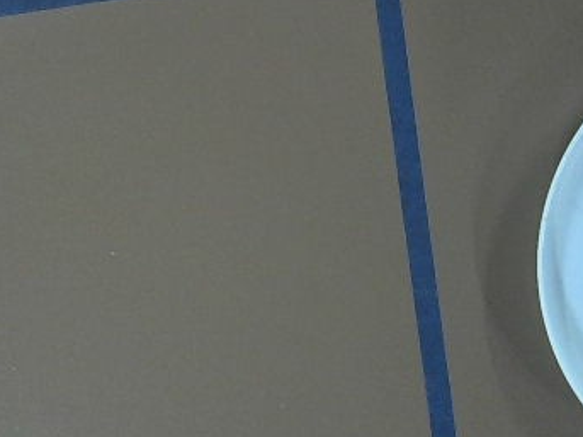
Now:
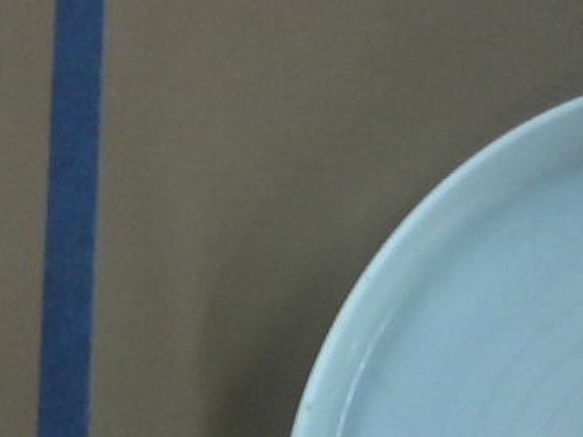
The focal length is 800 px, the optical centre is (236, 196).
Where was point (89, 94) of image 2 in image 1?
[405, 91]
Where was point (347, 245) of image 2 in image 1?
[555, 148]
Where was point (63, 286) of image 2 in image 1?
[408, 192]
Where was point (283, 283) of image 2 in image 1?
[522, 173]
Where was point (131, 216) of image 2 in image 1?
[437, 151]
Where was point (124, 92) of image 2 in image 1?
[423, 87]
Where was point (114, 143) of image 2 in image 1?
[422, 115]
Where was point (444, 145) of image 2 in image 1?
out of view
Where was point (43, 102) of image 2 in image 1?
[382, 100]
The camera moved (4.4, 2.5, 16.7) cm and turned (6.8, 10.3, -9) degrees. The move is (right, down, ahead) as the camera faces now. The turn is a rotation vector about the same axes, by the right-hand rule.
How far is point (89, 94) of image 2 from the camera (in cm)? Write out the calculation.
Match in image 1: (405, 91)
Lens distortion: small
Corrected for the turn = (405, 91) rotated by (-6.8, -10.3, 9) degrees = (265, 203)
Disparity in x = 265 - 89 = 176 px
Pixels from centre = 265 - 236 = 29 px
Depth = (focal length * move right - pixels from centre * move ahead) / disparity = (800 * 4.4 - 29 * 16.7) / 176 = (3520 - 484.3) / 176 = 3035.7 / 176 = 17.2 cm
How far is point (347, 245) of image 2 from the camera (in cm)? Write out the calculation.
Match in image 1: (555, 148)
Lens distortion: small
Corrected for the turn = (555, 148) rotated by (-6.8, -10.3, 9) degrees = (395, 280)
Disparity in x = 395 - 347 = 48 px
Pixels from centre = 395 - 236 = 159 px
Depth = (focal length * move right - pixels from centre * move ahead) / disparity = (800 * 4.4 - 159 * 16.7) / 48 = (3520 - 2655.3) / 48 = 864.7 / 48 = 18.0 cm
